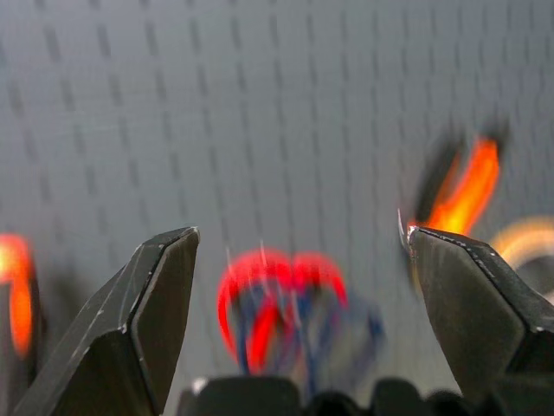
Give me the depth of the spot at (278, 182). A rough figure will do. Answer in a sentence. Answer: The camera is 28 cm from the spot at (278, 182).
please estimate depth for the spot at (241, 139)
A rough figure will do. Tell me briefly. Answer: Approximately 26 cm.
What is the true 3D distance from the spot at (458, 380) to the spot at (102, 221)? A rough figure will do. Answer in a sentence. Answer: The distance is about 24 cm.
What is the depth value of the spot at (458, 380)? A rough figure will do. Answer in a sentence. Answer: It's about 8 cm away.
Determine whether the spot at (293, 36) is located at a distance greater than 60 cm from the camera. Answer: No.
